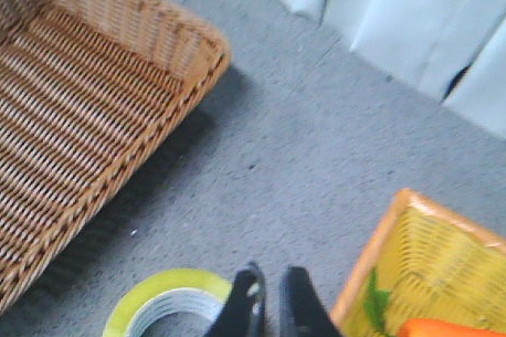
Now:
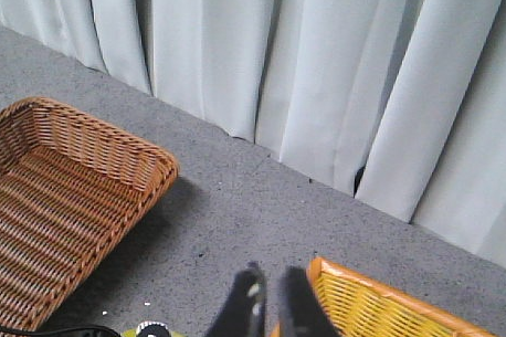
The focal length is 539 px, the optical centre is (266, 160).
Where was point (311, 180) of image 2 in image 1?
[389, 77]
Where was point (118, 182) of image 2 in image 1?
[152, 66]
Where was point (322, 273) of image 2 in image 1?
[408, 209]
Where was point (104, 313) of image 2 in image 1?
[134, 232]
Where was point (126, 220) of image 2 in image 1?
[164, 121]
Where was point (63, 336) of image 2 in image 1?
[85, 258]
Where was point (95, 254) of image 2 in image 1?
[125, 165]
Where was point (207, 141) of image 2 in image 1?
[260, 17]
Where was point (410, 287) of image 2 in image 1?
[504, 224]
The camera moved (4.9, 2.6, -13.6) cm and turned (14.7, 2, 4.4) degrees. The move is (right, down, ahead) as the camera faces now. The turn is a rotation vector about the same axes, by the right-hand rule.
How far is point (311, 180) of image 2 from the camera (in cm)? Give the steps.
Same point in image 1: (389, 77)
Lens distortion: small
With the camera's turn undone = (389, 77) rotated by (-14.7, -2, -4.4) degrees = (367, 208)
Shift in x = 367 − 311 = 56 px
Pixels from centre = 367 − 266 = 101 px
Depth = (focal length × move right − pixels from centre × move ahead) ÷ shift = (539 × 4.9 − 101 × (-13.6)) ÷ 56 = (2641.1 − (-1373.6)) ÷ 56 = 4014.7 ÷ 56 = 71.7 cm
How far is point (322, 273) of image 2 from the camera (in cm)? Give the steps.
Same point in image 1: (408, 209)
Lens distortion: small
With the camera's turn undone = (408, 209) rotated by (-14.7, -2, -4.4) degrees = (404, 343)
Shift in x = 404 − 322 = 82 px
Pixels from centre = 404 − 266 = 138 px
Depth = (focal length × move right − pixels from centre × move ahead) ÷ shift = (539 × 4.9 − 138 × (-13.6)) ÷ 82 = (2641.1 − (-1876.8)) ÷ 82 = 4517.9 ÷ 82 = 55.1 cm
